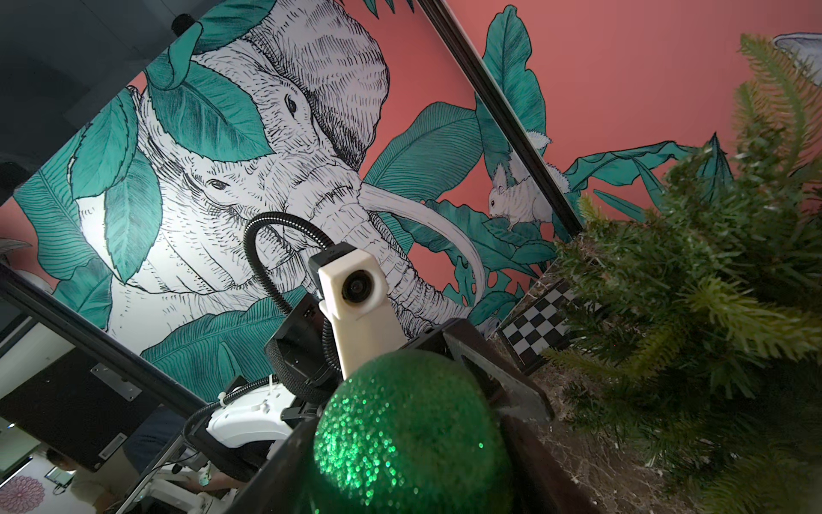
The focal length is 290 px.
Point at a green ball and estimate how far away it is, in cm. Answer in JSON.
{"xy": [409, 446], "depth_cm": 6.7}
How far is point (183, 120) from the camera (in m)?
0.573
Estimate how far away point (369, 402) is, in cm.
7.3
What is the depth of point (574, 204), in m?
0.800
